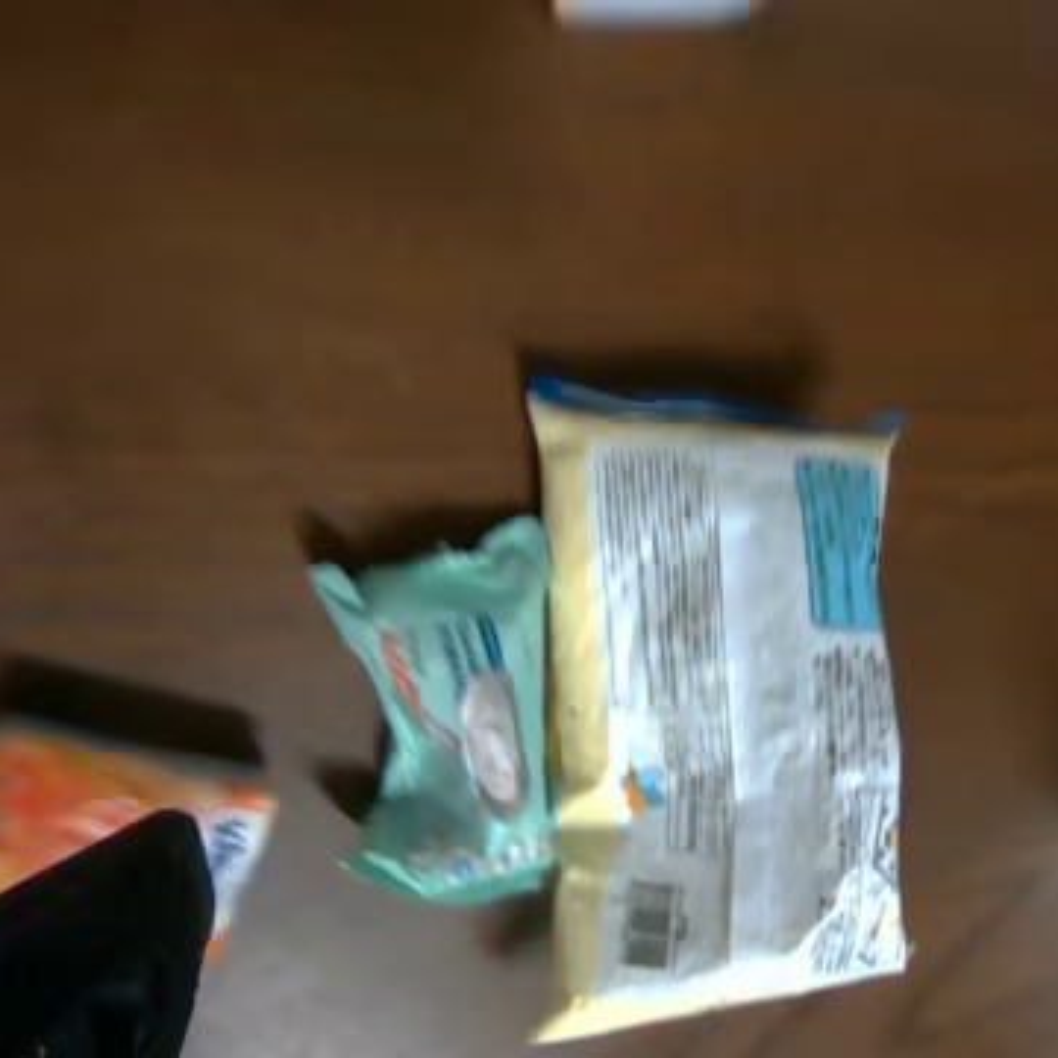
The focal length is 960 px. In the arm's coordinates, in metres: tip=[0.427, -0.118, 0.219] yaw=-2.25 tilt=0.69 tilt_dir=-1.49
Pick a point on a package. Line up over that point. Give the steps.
Package: pixel (436, 615)
Spot straight below the gripper: (274, 636)
Offset right in the image ≈ 0.039 m
Offset up in the image ≈ 0.007 m
Image right, in the arm's axes = (cos(yaw), sin(yaw)) = (cos(-2.25), sin(-2.25)) = (-0.628, -0.778)
Image up, in the arm's axes = (-sin(yaw), cos(yaw)) = (0.778, -0.628)
Move = offset right · image right + offset up · image up = 0.039 · (-0.628, -0.778) + 0.007 · (0.778, -0.628) = (-0.019, -0.035) m
Target = tip + move = (0.427, -0.118) + (-0.019, -0.035) = (0.408, -0.153) m
Distance to move = √((-0.019)² + (-0.035)²) = 0.040 m
Lined up already (within 0.02 m)? 0.040 ≥ 0.02, so no
